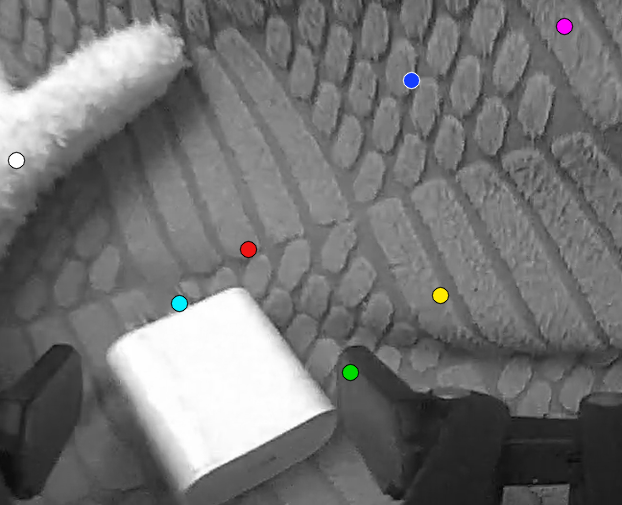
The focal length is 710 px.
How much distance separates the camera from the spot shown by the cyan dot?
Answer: 206 mm
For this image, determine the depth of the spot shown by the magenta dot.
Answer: 143 mm
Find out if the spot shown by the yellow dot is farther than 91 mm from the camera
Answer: yep
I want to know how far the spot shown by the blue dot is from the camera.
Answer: 172 mm
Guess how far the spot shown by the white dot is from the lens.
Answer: 181 mm
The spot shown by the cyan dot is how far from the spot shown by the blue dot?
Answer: 93 mm
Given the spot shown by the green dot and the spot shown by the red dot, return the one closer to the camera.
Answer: the spot shown by the green dot
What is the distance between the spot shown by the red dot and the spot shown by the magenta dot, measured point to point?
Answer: 109 mm
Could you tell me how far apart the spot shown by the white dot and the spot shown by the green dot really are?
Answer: 115 mm
